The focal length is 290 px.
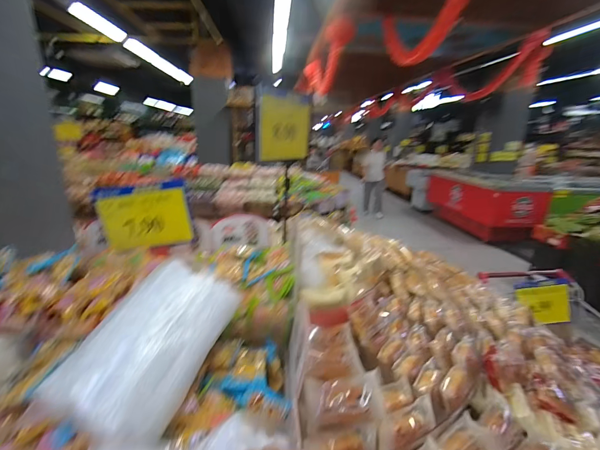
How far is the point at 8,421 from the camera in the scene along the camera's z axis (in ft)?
1.719

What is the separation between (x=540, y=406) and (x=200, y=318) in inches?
33.43

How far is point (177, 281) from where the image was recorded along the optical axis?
60.1 centimetres

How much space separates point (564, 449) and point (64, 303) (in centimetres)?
117.4

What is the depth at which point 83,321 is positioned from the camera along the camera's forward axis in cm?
71.4

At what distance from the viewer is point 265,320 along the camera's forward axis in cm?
71.9

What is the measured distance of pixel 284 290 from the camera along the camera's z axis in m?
0.776

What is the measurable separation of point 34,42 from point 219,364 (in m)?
1.383

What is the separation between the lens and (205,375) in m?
0.598

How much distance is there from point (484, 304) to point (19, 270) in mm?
1464

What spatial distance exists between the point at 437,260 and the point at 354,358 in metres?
1.049

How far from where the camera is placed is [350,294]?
761mm

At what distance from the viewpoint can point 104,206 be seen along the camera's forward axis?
891mm

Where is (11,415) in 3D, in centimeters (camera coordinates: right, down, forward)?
(-53.2, 35.2, 53.0)

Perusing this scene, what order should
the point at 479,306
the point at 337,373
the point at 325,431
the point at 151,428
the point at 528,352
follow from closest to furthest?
the point at 151,428 → the point at 325,431 → the point at 337,373 → the point at 528,352 → the point at 479,306

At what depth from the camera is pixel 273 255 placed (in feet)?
2.864

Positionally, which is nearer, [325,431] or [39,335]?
[325,431]

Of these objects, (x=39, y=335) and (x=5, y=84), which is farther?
(x=5, y=84)

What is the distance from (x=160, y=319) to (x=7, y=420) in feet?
1.073

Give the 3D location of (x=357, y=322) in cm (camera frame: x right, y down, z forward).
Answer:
(15.6, 26.3, 77.1)

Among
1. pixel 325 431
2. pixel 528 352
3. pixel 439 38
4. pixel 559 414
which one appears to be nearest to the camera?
pixel 325 431

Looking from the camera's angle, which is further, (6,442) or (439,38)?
(439,38)

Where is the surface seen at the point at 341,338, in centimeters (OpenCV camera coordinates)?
(10.4, 28.3, 71.2)
